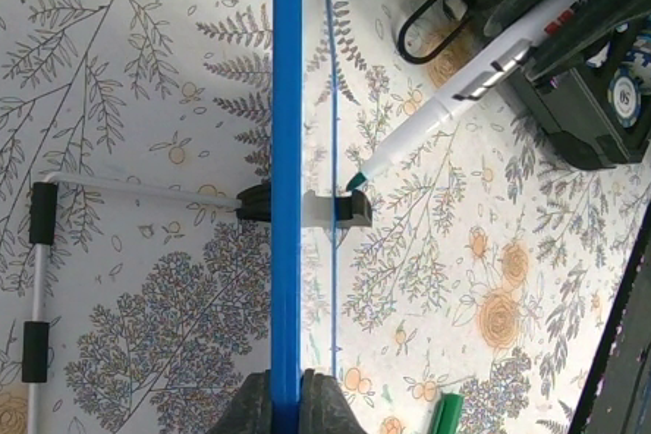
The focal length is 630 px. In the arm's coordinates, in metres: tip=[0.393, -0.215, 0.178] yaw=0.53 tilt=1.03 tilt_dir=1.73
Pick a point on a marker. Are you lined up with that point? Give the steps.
Marker: pixel (505, 53)
Spot straight below the gripper: (112, 365)
Gap right in the image ~ 0.058 m
Gap up in the image ~ 0.090 m
Image right, in the arm's axes = (cos(yaw), sin(yaw)) = (cos(0.53), sin(0.53)) = (0.863, 0.506)
Image up, in the arm's axes = (-sin(yaw), cos(yaw)) = (-0.506, 0.863)
Move = gap right * image right + gap up * image up = 0.058 * (0.863, 0.506) + 0.090 * (-0.506, 0.863) = (0.005, 0.107) m
Goal = tip + move = (0.393, -0.215) + (0.005, 0.107) = (0.398, -0.108) m
Length of the move = sqrt(0.005**2 + 0.107**2) = 0.107 m
Lined up (within 0.02 m)? 0.107 >= 0.02, so no
